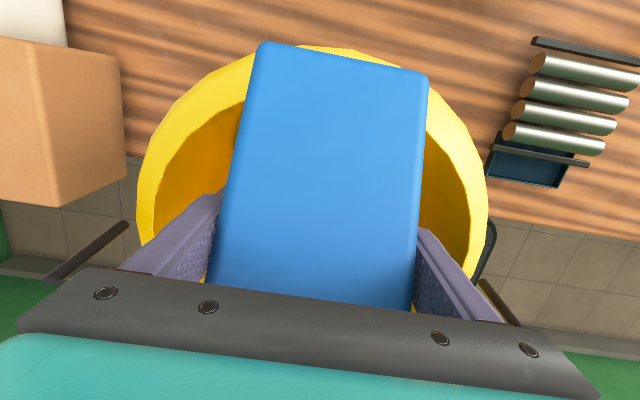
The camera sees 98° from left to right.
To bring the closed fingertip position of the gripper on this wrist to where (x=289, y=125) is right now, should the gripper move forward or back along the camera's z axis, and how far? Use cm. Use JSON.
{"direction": "back", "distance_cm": 6.7}

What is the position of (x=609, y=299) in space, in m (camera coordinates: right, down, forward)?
(1.693, 0.582, 1.643)

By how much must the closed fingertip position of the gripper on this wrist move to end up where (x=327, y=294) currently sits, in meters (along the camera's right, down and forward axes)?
(0.006, 0.041, -0.080)

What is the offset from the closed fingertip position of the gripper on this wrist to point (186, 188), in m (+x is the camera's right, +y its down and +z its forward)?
(-0.184, -0.018, 0.183)

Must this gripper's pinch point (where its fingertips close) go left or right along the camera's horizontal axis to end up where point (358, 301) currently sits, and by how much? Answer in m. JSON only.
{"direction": "right", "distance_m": 0.020}

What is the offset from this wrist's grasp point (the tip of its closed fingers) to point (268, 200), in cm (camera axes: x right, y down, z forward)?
(-2.2, -0.2, -7.5)

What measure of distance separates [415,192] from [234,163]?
0.091m

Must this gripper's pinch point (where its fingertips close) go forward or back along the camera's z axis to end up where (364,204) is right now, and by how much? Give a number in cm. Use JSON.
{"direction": "back", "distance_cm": 7.0}

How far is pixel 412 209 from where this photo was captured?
14.0 cm

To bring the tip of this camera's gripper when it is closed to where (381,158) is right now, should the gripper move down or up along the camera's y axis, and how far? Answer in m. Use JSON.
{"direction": "up", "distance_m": 0.023}

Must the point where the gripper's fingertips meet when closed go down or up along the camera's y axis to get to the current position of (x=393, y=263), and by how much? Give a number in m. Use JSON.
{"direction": "down", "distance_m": 0.028}

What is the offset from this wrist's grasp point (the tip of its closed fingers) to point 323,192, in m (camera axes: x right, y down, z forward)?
(0.004, -0.005, -0.071)

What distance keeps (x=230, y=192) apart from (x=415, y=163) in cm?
9.4

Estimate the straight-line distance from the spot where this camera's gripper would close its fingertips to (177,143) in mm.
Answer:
129

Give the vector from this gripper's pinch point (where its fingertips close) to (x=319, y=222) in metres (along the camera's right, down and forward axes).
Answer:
(0.002, 0.009, -0.074)

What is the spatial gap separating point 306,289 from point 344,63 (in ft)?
0.388

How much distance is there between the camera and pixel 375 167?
14.2cm

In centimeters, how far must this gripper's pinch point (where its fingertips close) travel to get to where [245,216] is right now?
8.4

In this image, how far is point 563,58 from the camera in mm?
482

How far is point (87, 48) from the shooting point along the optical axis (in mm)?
525
